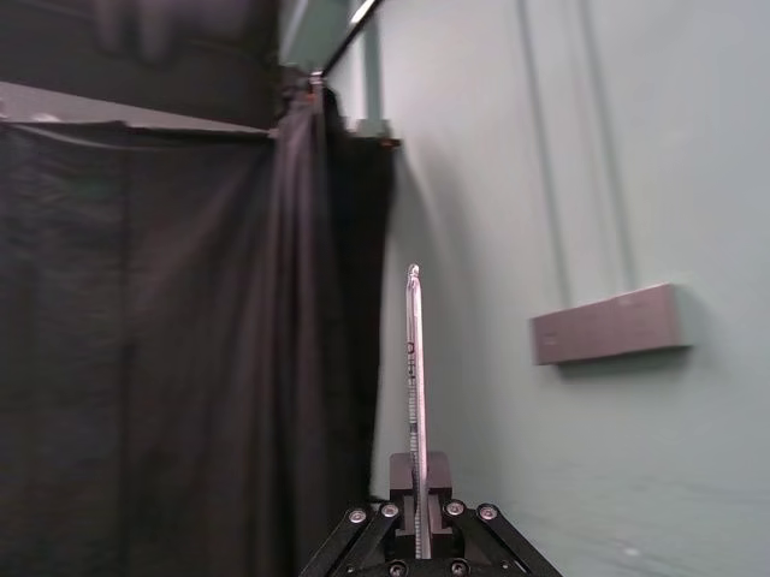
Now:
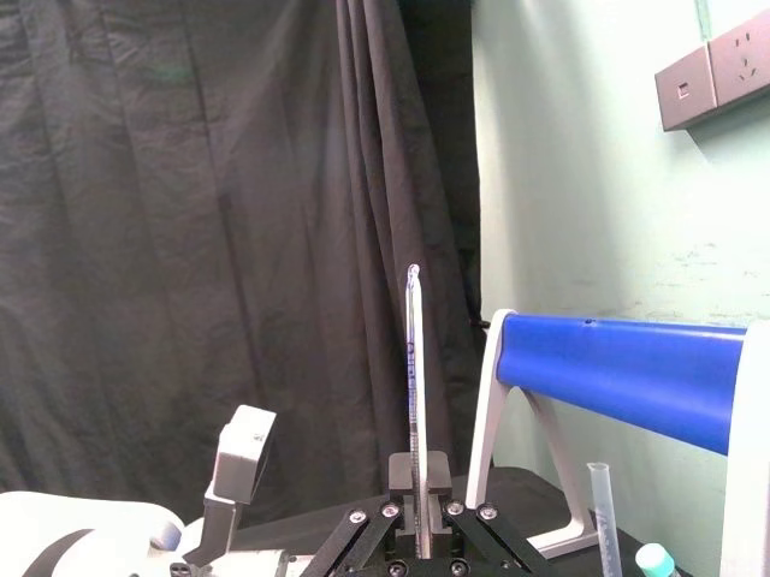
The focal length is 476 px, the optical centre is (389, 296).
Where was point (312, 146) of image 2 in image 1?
[229, 308]
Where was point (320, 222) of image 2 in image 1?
[225, 384]
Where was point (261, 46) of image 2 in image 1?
[197, 212]
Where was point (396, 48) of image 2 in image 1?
[323, 247]
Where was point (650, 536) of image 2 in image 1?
out of view
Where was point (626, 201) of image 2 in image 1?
[505, 410]
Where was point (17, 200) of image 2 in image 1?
out of view
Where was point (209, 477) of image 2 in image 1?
out of view
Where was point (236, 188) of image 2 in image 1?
[143, 339]
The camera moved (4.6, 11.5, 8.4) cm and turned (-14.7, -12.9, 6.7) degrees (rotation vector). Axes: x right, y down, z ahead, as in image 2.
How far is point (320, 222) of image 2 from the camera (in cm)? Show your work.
Same point in image 1: (225, 384)
Lens distortion: small
Without the rotation = (225, 384) rotated by (14.7, 12.9, -6.7) degrees = (344, 271)
Parallax in y = 271 - 222 = 49 px
Pixels from centre = 271 - 296 = -25 px
Depth = (focal length * move down - pixels from centre * move ahead) / parallax = (476 * 11.5 - (-25) * 8.4) / 49 = (5474 - (-210)) / 49 = 5684 / 49 = 116.0 cm
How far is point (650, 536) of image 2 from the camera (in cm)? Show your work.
Same point in image 1: out of view, so can't triangulate
Estimated depth ≈ 86.3 cm
